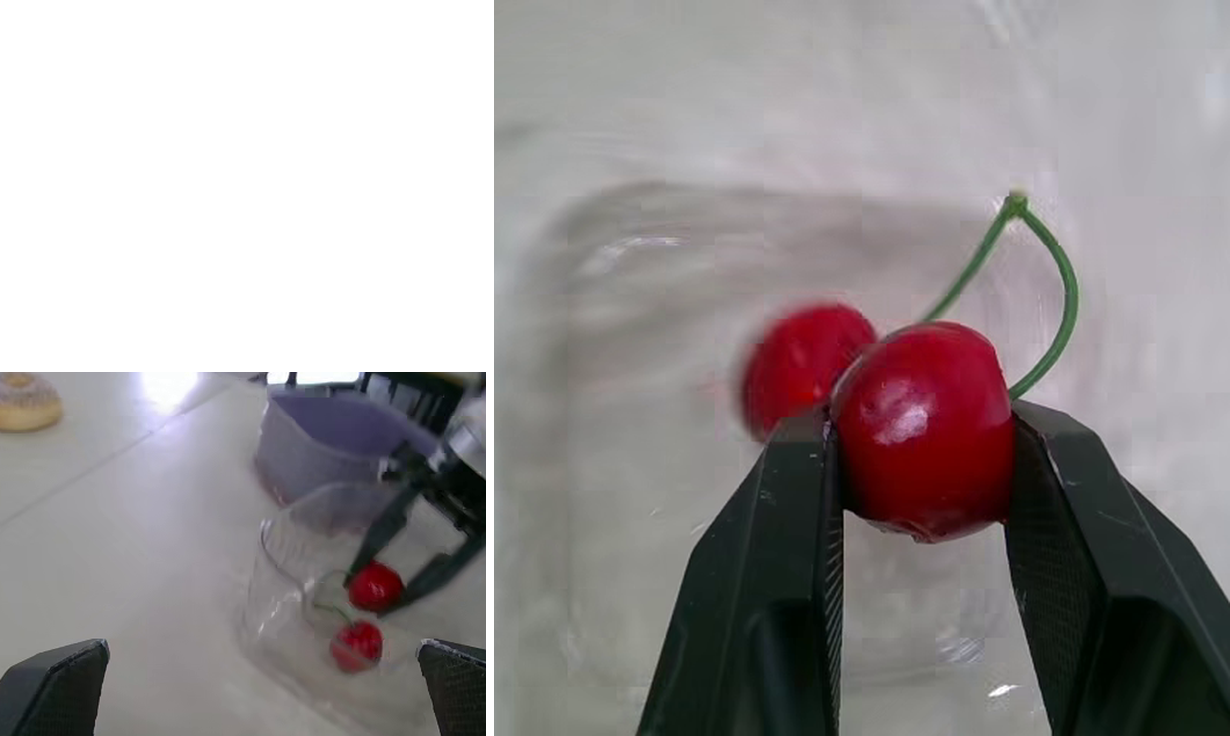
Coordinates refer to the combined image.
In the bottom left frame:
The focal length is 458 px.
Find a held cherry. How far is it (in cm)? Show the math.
Pixel: (375, 585)
Opposite edges: (357, 607), (393, 571)
Size in pixels = sqrt((393 - 357)**2 + (607 - 571)**2) = 51 px
True size ~ 3.1 cm
Depth = focal length * true size / size in pixels = 458 * 3.1 / 51 = 27.8 cm
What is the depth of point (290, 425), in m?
0.391
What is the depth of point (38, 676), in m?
0.072
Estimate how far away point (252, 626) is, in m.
0.300
